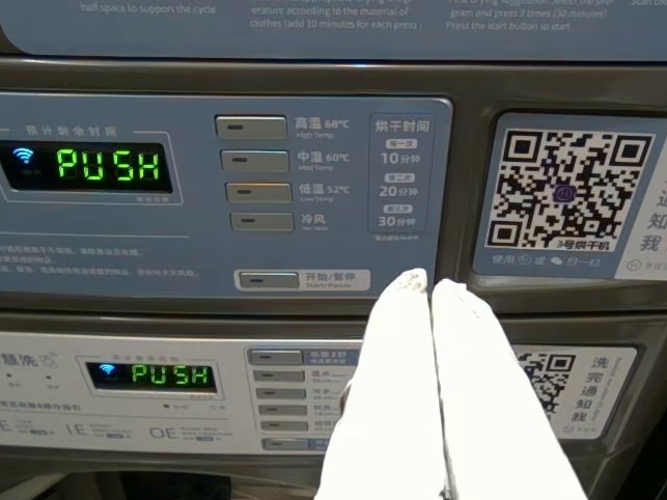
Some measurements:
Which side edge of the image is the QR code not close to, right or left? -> Left
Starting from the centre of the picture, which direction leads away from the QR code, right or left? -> Left
